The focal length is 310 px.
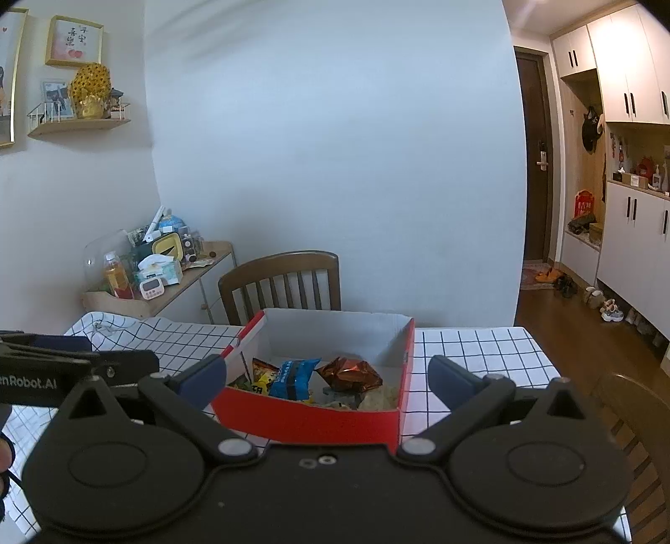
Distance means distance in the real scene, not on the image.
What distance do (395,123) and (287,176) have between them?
466 millimetres

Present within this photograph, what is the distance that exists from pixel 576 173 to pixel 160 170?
10.546 feet

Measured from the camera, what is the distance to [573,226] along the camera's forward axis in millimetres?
2139

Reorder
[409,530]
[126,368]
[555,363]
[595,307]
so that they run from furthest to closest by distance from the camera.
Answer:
[595,307]
[555,363]
[126,368]
[409,530]

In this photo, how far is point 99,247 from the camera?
2.776 ft

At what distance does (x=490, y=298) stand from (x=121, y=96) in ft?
5.788

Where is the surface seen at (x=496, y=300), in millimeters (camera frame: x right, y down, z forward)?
(748, 69, 1253)

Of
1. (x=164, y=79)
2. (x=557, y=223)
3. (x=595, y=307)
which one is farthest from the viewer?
(x=557, y=223)

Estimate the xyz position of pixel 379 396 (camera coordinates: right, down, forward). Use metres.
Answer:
(0.072, 0.160, 0.423)

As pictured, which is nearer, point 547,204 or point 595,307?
point 595,307

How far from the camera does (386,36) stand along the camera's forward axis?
881 mm

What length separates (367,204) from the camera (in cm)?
117.3

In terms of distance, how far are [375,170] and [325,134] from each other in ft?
0.771

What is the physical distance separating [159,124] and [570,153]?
311.7cm

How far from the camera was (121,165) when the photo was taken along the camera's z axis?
100.7 cm

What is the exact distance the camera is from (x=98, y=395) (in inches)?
2.53

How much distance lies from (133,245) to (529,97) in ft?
10.359

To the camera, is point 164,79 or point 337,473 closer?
point 337,473

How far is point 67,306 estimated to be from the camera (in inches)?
29.82

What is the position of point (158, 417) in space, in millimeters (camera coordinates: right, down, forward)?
(-45, 35, 68)

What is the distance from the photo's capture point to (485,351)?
1.744ft

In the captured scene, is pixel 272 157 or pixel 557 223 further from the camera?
pixel 557 223

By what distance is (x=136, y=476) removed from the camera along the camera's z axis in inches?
1.62
